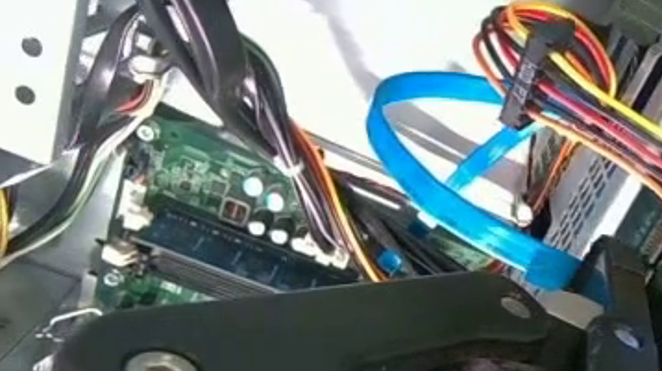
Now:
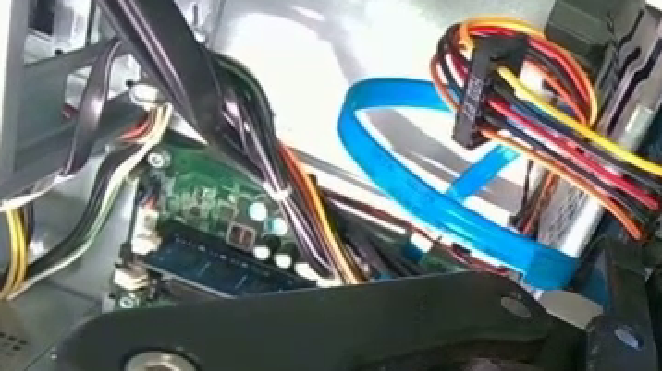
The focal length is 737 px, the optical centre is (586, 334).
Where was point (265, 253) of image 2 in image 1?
[260, 229]
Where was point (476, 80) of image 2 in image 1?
[529, 64]
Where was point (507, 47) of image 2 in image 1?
[559, 32]
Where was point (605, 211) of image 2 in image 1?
[645, 191]
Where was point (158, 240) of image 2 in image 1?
[150, 216]
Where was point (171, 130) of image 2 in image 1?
[162, 102]
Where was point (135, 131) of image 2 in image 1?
[130, 104]
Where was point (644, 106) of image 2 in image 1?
out of view
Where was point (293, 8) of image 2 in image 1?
out of view
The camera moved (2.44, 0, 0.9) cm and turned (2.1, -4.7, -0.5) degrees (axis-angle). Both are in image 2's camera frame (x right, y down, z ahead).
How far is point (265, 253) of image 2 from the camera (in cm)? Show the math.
In image 1: (260, 229)
Lens distortion: small
With the camera's turn undone = (260, 229) rotated by (-2.1, 4.7, 0.5) degrees = (332, 257)
Shift in x = 332 - 265 = 67 px
Pixels from centre = 332 - 586 = -254 px
Depth = (focal length * move right - pixels from centre * move ahead) / shift = (737 * 2.44 - (-254) * 0.9) / 67 = (1798.28 - (-228.6)) / 67 = 2026.88 / 67 = 30.3 cm
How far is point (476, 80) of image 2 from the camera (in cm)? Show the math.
In image 1: (529, 64)
Lens distortion: small
With the camera's turn undone = (529, 64) rotated by (-2.1, 4.7, 0.5) degrees = (592, 95)
Shift in x = 592 - 476 = 116 px
Pixels from centre = 592 - 586 = 6 px
Depth = (focal length * move right - pixels from centre * move ahead) / shift = (737 * 2.44 - 6 * 0.9) / 116 = (1798.28 - 5.4) / 116 = 1792.88 / 116 = 15.5 cm
